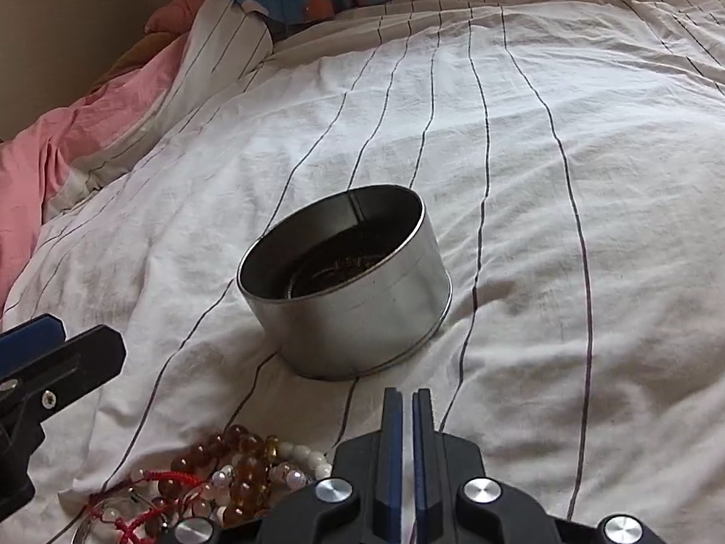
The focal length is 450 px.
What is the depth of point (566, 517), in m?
0.132
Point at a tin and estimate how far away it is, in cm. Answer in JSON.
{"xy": [362, 331], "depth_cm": 18.8}
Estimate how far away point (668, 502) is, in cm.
11.8
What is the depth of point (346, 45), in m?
0.704
